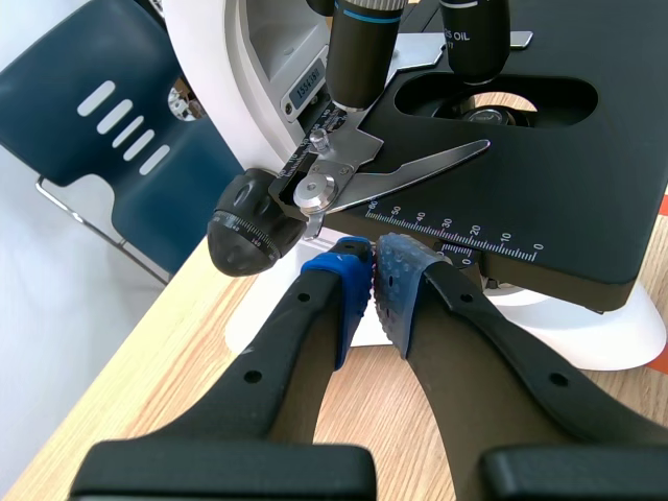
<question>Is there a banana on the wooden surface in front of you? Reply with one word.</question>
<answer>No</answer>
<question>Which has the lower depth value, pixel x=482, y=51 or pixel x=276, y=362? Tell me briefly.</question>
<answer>Pixel x=276, y=362, I think.</answer>
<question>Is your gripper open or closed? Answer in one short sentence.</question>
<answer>My gripper is closed.</answer>
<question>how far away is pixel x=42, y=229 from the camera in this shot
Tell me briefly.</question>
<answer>About 947 millimeters.</answer>
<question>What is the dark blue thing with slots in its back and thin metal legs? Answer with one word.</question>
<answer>Chair</answer>
